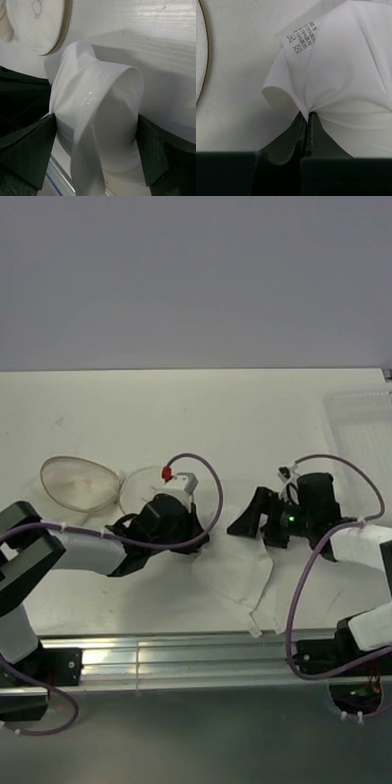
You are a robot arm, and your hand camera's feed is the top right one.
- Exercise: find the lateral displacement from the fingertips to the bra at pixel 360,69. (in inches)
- 1.5 in to the right, roughly.
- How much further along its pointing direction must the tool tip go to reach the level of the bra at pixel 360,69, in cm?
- Still 2.8 cm.
